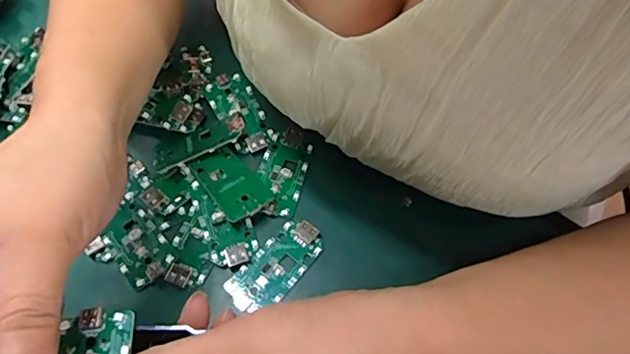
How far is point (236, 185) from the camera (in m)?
0.30
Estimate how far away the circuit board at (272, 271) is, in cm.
29.0
